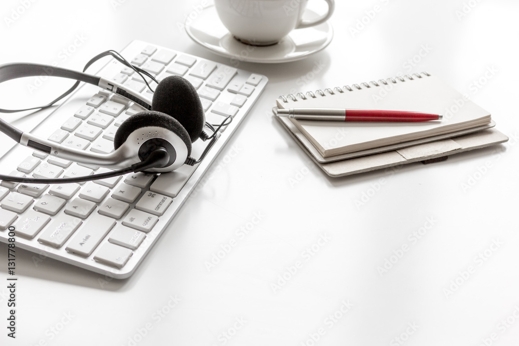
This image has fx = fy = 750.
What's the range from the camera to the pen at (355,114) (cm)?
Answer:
Close to 61.9 cm.
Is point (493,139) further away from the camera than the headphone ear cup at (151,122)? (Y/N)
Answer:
Y
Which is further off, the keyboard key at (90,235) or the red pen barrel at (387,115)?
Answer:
The red pen barrel is further away.
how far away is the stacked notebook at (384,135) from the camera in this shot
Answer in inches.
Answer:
It's roughly 23.8 in from the lens.
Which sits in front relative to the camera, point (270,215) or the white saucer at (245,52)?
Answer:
It looks like point (270,215) is nearer.
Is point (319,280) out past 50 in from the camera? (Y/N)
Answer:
N
